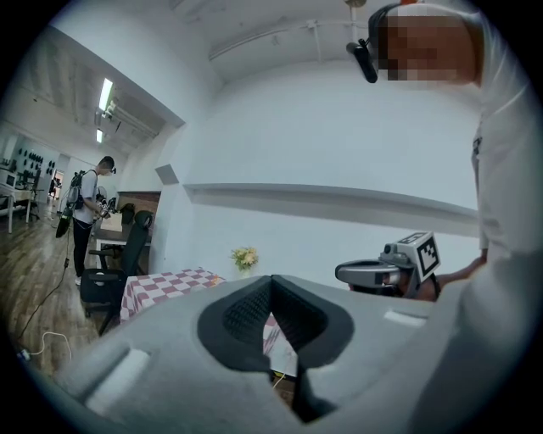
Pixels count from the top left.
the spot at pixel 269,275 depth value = 82.0 cm
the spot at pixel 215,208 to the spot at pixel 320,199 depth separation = 29.0 cm
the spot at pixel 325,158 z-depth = 66.8 cm
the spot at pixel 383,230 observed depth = 62.8 cm
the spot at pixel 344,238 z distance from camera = 70.3 cm
